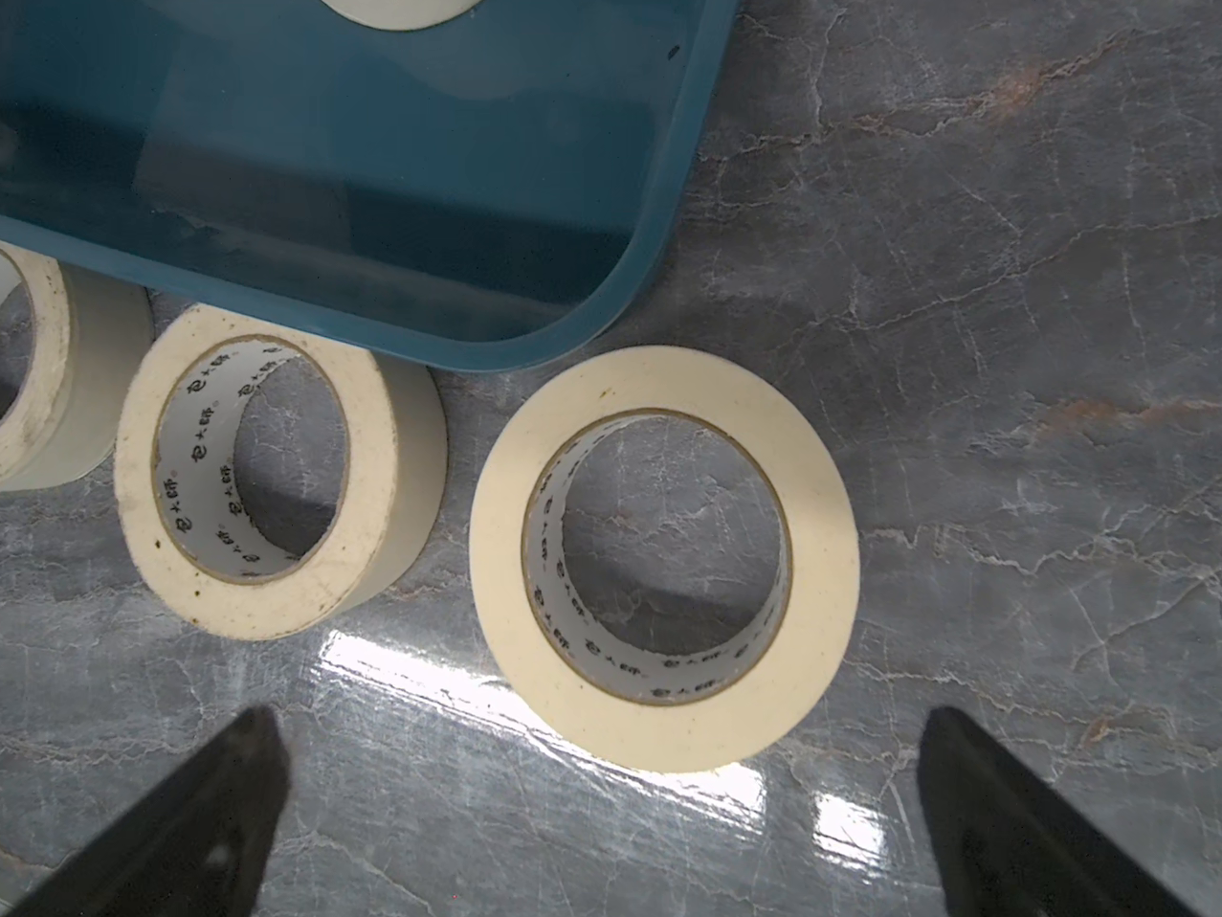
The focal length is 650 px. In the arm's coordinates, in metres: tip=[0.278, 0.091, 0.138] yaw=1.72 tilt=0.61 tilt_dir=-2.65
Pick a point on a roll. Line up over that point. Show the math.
Roll: pixel (233, 583)
Where the gripper would land: (682, 582)
Gap right in the picture ~ -0.151 m
Gap up in the picture ~ -0.003 m
Picture right, in the arm's axes = (cos(yaw), sin(yaw)) = (cos(1.72), sin(1.72)) = (-0.149, 0.989)
Picture up, in the arm's axes = (-sin(yaw), cos(yaw)) = (-0.989, -0.149)
Move = gap right * picture right + gap up * picture up = -0.151 * (-0.149, 0.989) + (-0.003) * (-0.989, -0.149) = (0.025, -0.149) m
New position = tip + move = (0.278, 0.091) + (0.025, -0.149) = (0.303, -0.058) m
Length of the move = sqrt(0.025**2 + (-0.149)**2) = 0.151 m
Lined up already (within 0.02 m)? 0.151 >= 0.02, so no
